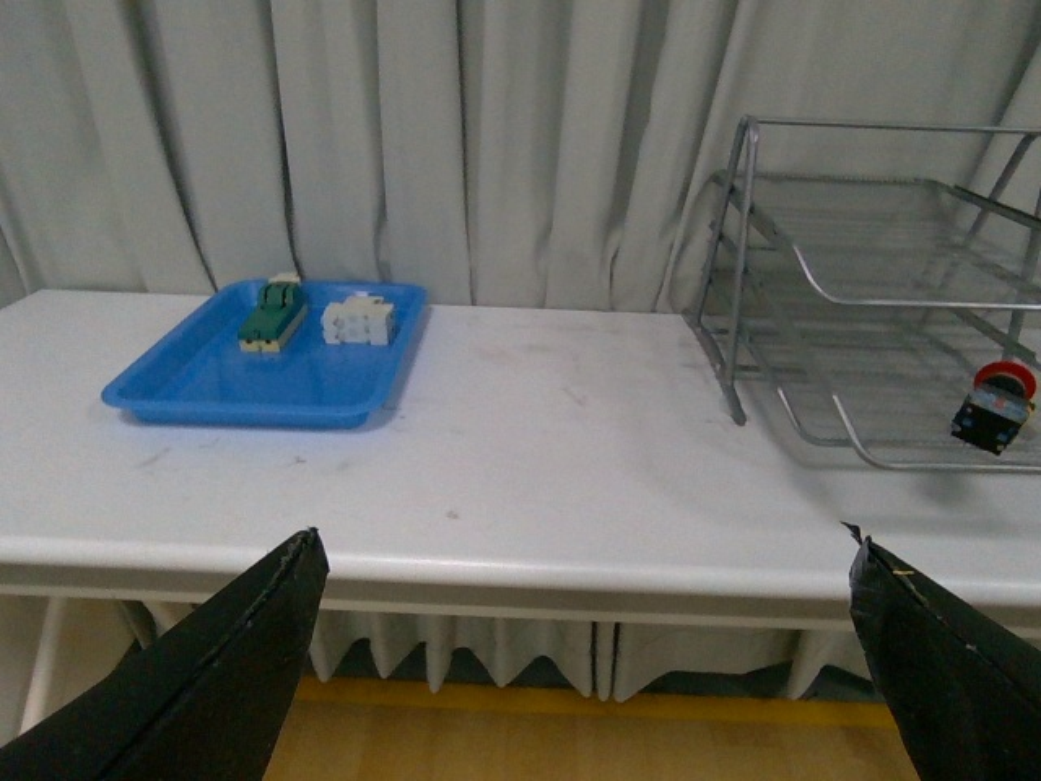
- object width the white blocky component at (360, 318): 5.7 cm
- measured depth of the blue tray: 67.0 cm
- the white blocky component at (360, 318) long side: 8.1 cm
